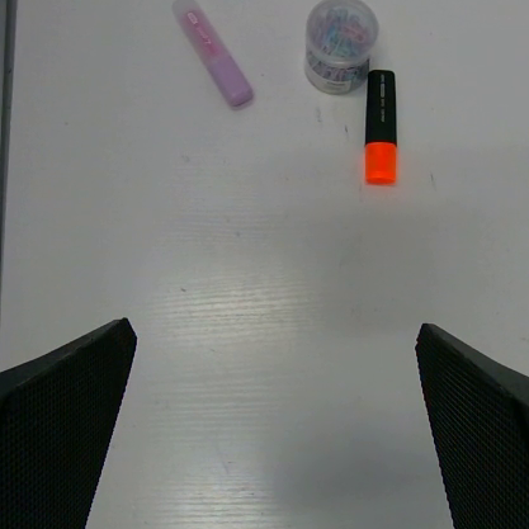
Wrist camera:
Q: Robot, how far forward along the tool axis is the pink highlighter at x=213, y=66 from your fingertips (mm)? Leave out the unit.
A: 334
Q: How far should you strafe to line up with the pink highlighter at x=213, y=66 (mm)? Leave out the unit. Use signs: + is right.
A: -68
